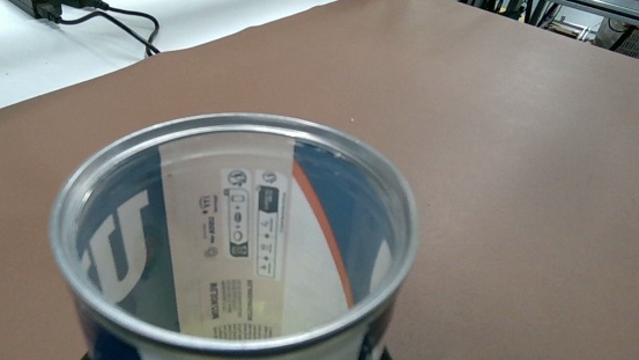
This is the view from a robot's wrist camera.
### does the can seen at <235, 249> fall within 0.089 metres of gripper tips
yes

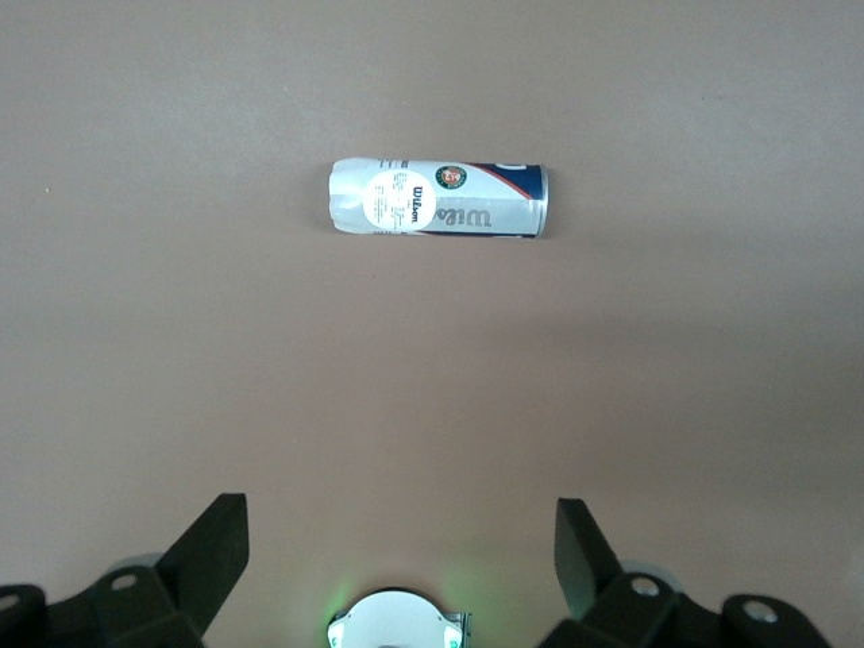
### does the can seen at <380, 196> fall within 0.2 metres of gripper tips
no

